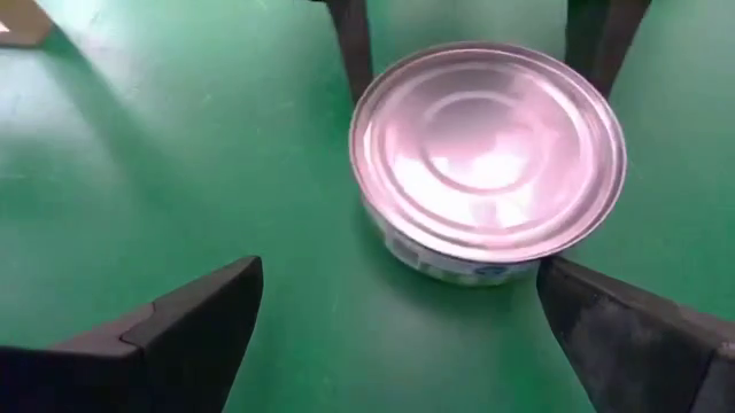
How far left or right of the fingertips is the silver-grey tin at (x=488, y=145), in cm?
right by 2.7 cm
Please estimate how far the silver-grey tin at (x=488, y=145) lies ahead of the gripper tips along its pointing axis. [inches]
approximately 0.8 in
